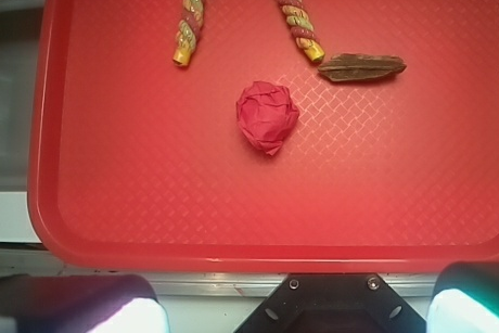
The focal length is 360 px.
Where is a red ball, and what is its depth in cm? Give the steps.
Position in the image: (268, 116)
Opposite edges: (247, 141), (285, 85)
Span in pixels = sqrt((285 - 247)^2 + (141 - 85)^2) = 68 px
Real span: about 5.0 cm
Distance from the camera = focal length * real span / span in pixels = 360 * 5.0 / 68 = 26.5 cm
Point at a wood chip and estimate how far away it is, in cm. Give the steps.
Position in the image: (362, 67)
Opposite edges: (317, 68), (405, 68)
Span in pixels = 405 - 317 = 88 px
Real span: about 7.2 cm
Distance from the camera = focal length * real span / span in pixels = 360 * 7.2 / 88 = 29.5 cm
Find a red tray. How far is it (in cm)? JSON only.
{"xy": [445, 202], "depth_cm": 29.0}
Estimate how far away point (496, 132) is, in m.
0.295
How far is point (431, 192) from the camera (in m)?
0.291
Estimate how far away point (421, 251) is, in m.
0.285
